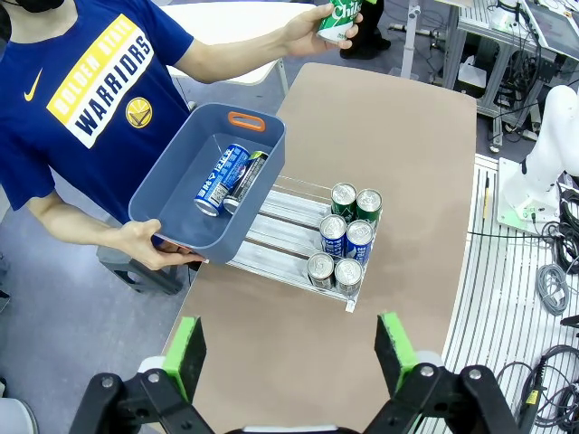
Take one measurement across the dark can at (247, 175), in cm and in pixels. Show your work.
True size ~ 12.6 cm
Endpoints: (227, 210), (262, 151)
Size in pixels = sqrt((262 - 227)**2 + (210 - 151)**2) = 69 px
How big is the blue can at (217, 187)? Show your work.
True size ~ 13.5 cm
Endpoints: (204, 211), (242, 146)
Size in pixels = sqrt((242 - 204)**2 + (211 - 146)**2) = 75 px
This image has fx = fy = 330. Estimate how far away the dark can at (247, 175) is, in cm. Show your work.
Depth = focal length * true size / size in pixels = 330 * 12.6 / 69 = 60.3 cm
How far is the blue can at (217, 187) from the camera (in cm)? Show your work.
Depth = focal length * true size / size in pixels = 330 * 13.5 / 75 = 59.4 cm
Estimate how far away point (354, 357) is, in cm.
63.8
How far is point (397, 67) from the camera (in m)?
2.24
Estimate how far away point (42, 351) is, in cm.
160.2
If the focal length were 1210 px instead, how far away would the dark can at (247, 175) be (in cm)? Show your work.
Depth = focal length * true size / size in pixels = 1210 * 12.6 / 69 = 221.0 cm
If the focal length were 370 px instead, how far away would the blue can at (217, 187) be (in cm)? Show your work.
Depth = focal length * true size / size in pixels = 370 * 13.5 / 75 = 66.6 cm
